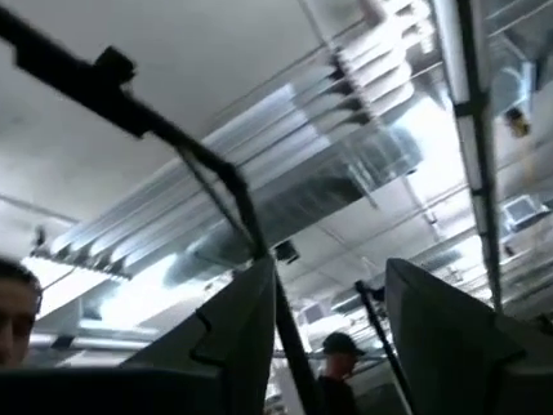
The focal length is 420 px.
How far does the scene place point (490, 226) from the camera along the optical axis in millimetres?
3659

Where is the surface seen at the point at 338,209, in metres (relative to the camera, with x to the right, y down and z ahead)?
(0.470, 0.013, 3.140)

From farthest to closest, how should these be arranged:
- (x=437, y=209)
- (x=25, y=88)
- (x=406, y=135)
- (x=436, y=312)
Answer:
1. (x=437, y=209)
2. (x=406, y=135)
3. (x=25, y=88)
4. (x=436, y=312)

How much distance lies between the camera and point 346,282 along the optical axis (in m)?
5.827

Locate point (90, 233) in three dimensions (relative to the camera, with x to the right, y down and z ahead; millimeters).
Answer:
(-1104, 157, 2542)

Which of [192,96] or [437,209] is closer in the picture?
[192,96]

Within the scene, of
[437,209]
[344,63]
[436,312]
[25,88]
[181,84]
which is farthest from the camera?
[437,209]

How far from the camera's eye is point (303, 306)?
19.730 feet

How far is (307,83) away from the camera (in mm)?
2041

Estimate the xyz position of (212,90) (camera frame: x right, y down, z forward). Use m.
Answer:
(-0.386, -0.706, 2.542)

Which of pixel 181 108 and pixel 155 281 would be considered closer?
pixel 181 108

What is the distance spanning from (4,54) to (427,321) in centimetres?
243.7

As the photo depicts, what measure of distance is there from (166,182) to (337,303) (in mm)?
4226

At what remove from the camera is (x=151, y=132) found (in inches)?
33.62

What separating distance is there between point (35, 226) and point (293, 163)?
1.940 metres

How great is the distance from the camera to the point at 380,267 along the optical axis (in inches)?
221.97

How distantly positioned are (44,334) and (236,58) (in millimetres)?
2170

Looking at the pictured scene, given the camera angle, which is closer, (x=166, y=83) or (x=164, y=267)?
(x=166, y=83)

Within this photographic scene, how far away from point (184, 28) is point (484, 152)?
185.2 cm

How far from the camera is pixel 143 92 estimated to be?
2.401 metres

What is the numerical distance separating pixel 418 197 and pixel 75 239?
3263 mm

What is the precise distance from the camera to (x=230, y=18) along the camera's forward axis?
2188 mm

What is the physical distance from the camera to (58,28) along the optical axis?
1964mm
